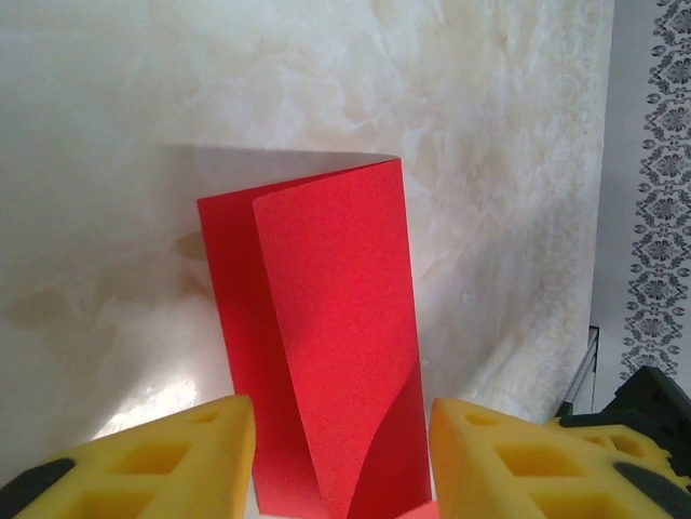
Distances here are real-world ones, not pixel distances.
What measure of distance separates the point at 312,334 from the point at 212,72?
2.80 inches

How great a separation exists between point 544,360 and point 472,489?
1.315ft

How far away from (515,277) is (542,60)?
163 millimetres

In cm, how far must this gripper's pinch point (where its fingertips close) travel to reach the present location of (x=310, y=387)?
2.0

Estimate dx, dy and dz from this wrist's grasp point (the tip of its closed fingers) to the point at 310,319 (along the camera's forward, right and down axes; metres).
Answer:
(0.018, -0.008, -0.020)

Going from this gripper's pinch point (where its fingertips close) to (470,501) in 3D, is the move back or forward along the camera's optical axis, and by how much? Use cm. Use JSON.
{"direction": "back", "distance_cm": 2.9}

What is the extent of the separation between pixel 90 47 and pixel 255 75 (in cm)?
4.2

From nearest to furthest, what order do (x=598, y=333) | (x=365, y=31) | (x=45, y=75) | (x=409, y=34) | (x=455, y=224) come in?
1. (x=45, y=75)
2. (x=365, y=31)
3. (x=409, y=34)
4. (x=455, y=224)
5. (x=598, y=333)

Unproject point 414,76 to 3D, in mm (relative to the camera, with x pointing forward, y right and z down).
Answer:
(178, 32, -78)

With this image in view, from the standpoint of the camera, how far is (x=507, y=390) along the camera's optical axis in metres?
0.331

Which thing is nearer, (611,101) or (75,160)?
(75,160)

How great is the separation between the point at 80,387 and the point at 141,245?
0.107 feet

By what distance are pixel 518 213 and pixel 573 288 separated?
242mm

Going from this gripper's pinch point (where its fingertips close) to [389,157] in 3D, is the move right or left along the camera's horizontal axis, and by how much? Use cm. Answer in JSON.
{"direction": "right", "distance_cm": 1.9}

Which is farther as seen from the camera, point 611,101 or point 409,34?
point 611,101

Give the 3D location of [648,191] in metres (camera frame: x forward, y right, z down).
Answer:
(0.594, 0.439, -0.101)

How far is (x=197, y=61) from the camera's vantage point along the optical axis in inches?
4.02

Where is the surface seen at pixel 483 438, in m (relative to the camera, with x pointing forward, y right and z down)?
(0.072, 0.025, 0.030)

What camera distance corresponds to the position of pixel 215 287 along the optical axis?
0.111 metres

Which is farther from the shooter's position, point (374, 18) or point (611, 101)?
point (611, 101)

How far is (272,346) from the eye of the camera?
4.18 inches

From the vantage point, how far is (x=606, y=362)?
0.680 meters

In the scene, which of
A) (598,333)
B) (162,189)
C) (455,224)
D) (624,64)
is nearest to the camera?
(162,189)

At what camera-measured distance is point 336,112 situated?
14.3 centimetres

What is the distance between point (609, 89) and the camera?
59.4 cm

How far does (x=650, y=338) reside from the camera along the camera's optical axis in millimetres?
634

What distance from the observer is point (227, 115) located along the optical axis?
0.362 ft
